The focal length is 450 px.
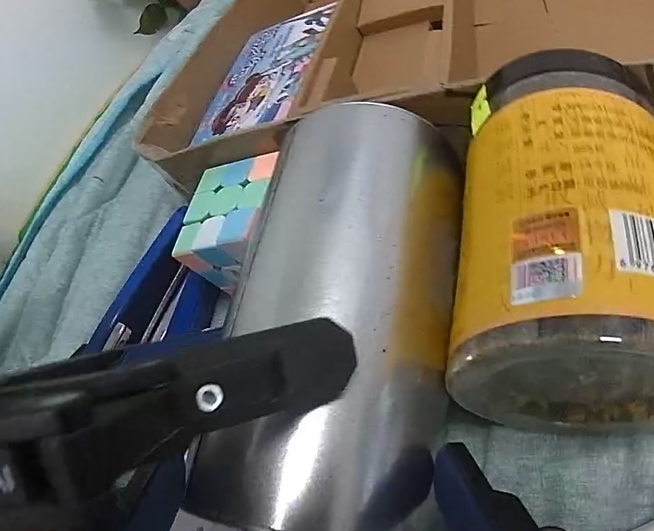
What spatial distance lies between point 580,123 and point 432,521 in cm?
11.9

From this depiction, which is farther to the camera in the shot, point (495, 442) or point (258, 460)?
point (495, 442)

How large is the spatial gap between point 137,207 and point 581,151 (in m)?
0.339

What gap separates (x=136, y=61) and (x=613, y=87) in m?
0.893

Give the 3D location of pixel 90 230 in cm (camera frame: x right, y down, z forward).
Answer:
(-21.6, -3.8, 37.7)

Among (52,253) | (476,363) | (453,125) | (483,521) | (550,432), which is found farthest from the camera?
(52,253)

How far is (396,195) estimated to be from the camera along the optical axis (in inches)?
5.65

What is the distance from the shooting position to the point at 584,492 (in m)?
0.113

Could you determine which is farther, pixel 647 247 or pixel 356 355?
pixel 356 355

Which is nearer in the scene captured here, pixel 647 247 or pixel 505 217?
pixel 647 247

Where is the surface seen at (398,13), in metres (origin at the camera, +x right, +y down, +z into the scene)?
(0.044, -0.155, 0.245)

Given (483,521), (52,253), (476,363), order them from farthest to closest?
(52,253) > (476,363) > (483,521)

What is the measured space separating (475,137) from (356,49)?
15.0cm

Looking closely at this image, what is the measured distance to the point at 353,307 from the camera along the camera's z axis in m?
0.126

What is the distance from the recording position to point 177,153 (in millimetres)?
230

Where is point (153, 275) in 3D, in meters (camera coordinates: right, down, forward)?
(-0.091, 0.003, 0.228)

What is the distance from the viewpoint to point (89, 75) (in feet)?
2.319

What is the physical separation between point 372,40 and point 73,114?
65.6 cm

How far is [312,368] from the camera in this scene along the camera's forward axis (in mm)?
105

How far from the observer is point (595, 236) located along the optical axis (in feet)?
0.285

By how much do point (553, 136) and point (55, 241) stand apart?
42.3 cm

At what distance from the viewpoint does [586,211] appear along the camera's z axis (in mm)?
91

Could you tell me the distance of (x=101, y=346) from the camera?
209 mm
